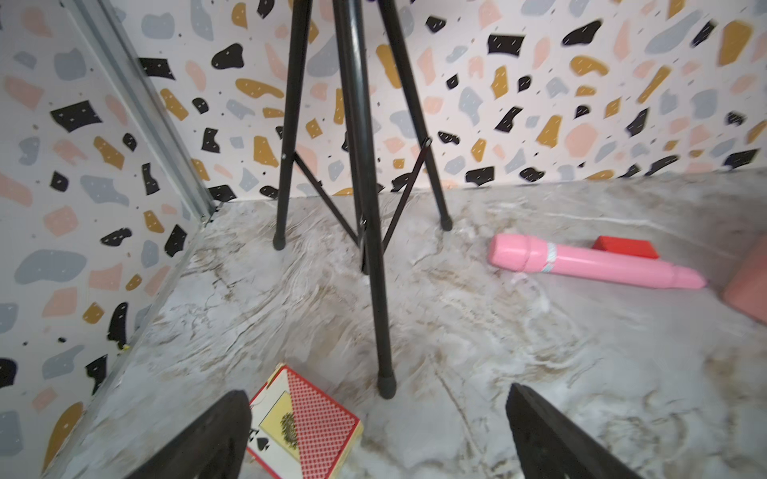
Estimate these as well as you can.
Horizontally, the card pack at pixel (307, 427) is offset from the gripper to the left.
Judging by the wrist camera, the tool tip reaches alignment with the card pack at pixel (307, 427) by moving down.
Only counting the approach direction, the card pack at pixel (307, 427) is forward of the fingertip plane by 3 inches.
